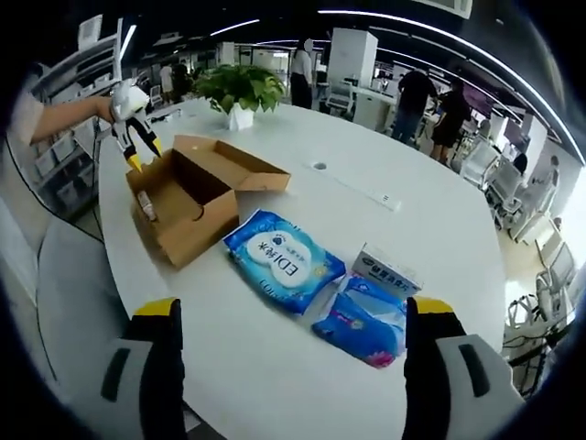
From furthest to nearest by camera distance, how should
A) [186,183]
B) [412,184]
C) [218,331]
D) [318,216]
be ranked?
1. [412,184]
2. [186,183]
3. [318,216]
4. [218,331]

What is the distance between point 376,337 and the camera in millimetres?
187

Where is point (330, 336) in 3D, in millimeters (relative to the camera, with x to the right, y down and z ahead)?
(50, 163, 222)

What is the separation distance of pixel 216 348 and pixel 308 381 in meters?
0.133

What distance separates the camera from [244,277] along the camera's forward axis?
0.969 ft

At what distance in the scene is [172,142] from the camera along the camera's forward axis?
0.669m

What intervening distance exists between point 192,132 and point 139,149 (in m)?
0.277

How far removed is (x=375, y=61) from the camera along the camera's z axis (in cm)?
403.9

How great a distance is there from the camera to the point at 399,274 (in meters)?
0.245

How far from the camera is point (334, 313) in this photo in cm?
22.2

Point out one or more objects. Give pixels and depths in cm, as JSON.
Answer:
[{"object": "blue wipes pack", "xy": [283, 258], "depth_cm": 28.6}, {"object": "box", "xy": [188, 206], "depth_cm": 39.7}, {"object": "potted plant", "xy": [240, 89], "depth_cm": 60.0}, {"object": "small white carton", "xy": [385, 267], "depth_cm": 25.7}]

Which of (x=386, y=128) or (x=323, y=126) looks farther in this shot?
(x=386, y=128)

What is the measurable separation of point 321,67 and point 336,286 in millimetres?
5866

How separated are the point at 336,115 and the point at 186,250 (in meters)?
3.585

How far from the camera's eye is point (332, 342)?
0.733 ft

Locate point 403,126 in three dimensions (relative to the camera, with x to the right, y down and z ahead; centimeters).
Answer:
(151.3, -123.5, 213.7)

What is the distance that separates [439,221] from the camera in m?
0.428

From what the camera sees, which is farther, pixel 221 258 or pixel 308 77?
pixel 308 77
